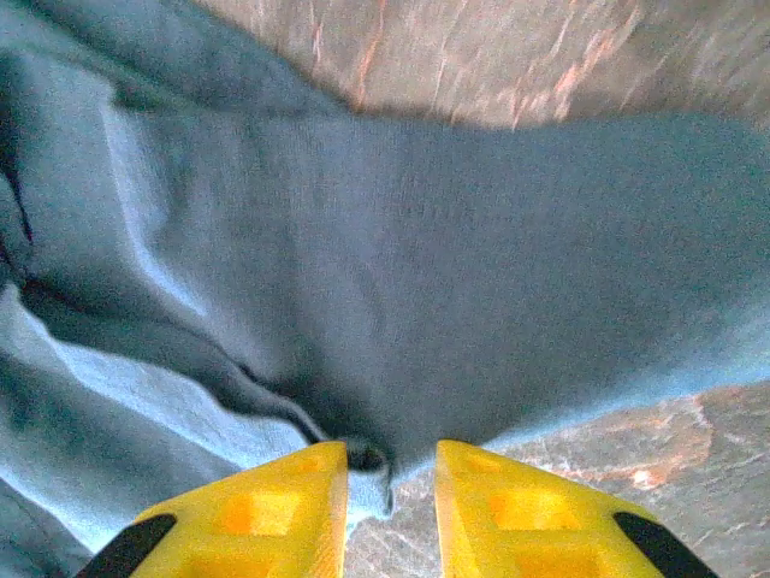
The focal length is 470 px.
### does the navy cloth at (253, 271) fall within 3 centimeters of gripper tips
No

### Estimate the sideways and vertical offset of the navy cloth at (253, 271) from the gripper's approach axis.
3.3 centimeters left, 2.6 centimeters up

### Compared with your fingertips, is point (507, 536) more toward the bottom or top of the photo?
Bottom

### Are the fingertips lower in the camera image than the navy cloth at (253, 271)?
Yes

